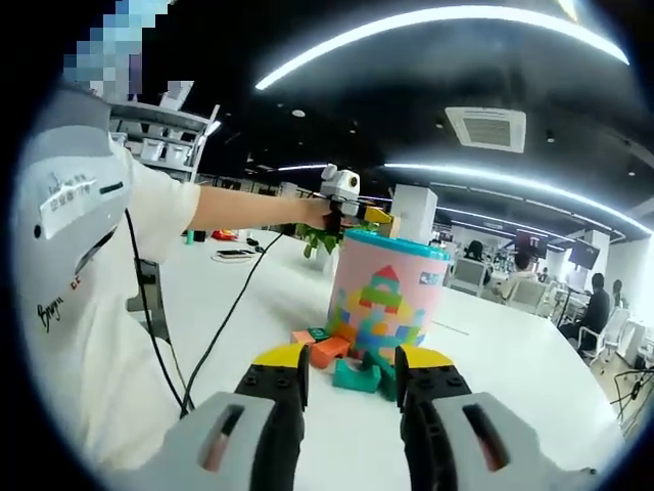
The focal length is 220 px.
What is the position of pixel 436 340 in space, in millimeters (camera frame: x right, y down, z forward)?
(217, 212, 434)

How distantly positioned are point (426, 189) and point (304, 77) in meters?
4.38

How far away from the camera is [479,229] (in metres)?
5.02

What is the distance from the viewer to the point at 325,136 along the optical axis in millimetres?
3838

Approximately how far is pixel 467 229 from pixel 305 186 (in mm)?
4612

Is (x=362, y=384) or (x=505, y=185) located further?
(x=505, y=185)

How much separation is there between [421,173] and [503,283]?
332.0cm

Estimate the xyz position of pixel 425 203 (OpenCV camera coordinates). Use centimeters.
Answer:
(221.6, -124.8, 542.1)

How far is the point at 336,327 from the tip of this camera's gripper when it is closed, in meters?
0.24

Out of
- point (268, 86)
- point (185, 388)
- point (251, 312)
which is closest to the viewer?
point (185, 388)

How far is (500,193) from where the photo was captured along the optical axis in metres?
4.02

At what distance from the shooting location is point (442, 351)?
0.38m

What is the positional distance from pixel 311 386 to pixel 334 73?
113.48 inches

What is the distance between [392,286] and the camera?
303 mm

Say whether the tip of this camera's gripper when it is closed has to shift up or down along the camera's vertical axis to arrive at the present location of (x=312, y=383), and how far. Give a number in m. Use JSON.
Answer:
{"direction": "down", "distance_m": 0.123}

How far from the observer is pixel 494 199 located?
4.49 meters

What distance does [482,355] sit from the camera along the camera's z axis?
365 mm

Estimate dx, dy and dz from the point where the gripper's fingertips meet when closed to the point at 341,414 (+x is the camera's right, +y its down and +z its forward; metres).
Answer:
(-0.014, 0.136, 0.066)

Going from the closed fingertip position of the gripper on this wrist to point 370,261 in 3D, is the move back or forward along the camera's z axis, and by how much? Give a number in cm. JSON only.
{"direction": "forward", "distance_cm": 18.6}

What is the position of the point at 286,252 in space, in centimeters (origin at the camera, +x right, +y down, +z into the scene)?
(-31.6, 1.7, 115.6)

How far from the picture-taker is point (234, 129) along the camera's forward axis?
12.532ft

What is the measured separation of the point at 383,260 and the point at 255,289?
0.37 meters

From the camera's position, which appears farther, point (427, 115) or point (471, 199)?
point (471, 199)

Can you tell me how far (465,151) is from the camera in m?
2.91

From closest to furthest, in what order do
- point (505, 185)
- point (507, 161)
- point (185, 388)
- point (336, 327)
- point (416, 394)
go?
point (416, 394), point (185, 388), point (336, 327), point (507, 161), point (505, 185)

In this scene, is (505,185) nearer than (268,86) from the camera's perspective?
No

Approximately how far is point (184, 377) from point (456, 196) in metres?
6.26
